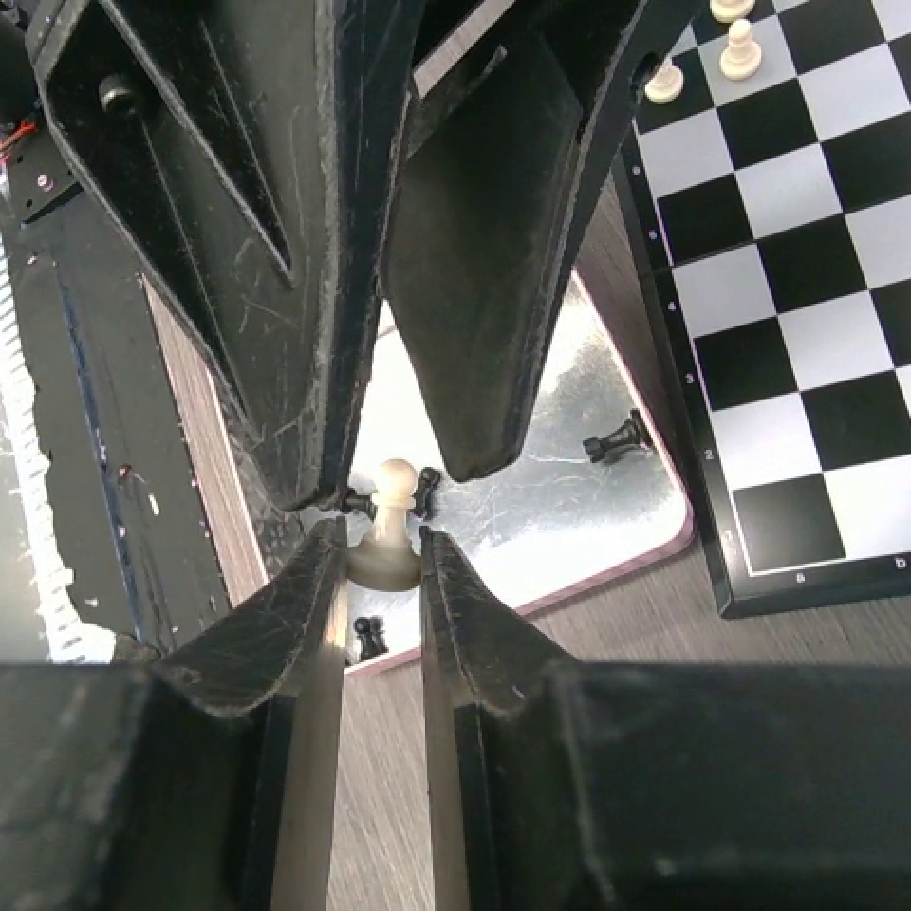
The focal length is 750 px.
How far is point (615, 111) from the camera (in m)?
0.13
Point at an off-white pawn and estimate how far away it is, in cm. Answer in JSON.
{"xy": [384, 564], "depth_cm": 13.8}
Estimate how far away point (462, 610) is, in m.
0.10
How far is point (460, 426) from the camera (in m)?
0.15
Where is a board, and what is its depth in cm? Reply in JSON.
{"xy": [815, 200], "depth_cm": 28.7}
